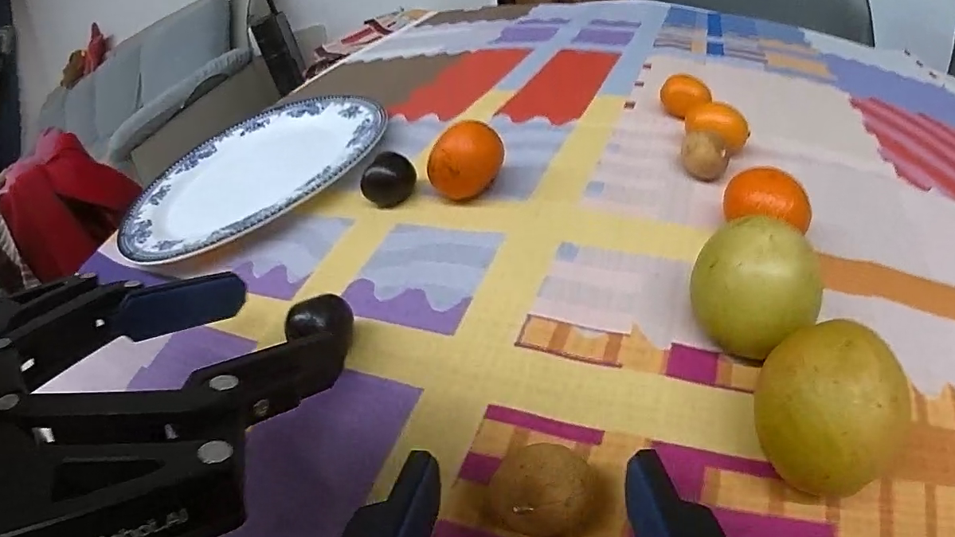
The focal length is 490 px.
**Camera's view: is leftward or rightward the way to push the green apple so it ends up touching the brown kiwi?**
leftward

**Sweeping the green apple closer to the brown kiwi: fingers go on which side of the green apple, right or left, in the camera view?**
right

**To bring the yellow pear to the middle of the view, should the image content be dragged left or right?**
left

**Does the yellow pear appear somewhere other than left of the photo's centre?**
yes

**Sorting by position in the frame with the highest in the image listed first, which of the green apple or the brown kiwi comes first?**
the green apple

